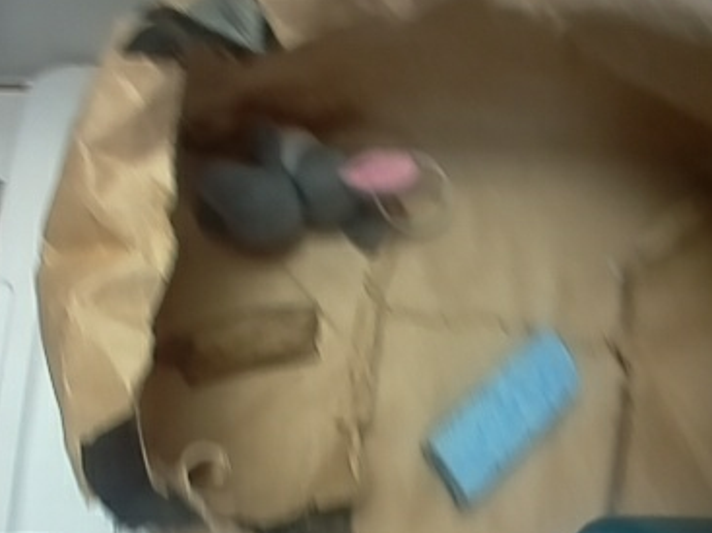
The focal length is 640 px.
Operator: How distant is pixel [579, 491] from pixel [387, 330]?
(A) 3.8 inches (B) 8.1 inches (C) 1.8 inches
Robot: A
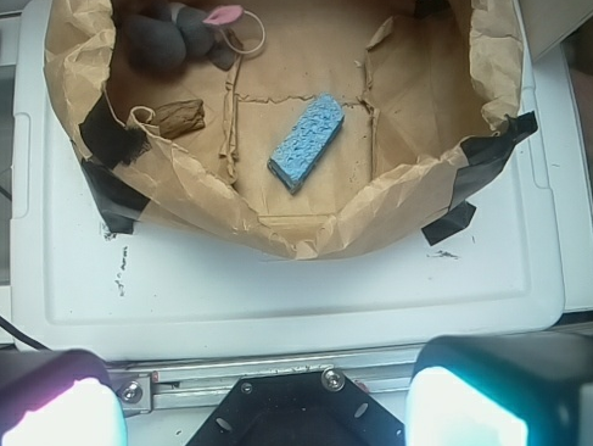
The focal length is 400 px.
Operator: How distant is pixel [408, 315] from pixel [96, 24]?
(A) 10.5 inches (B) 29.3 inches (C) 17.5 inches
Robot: A
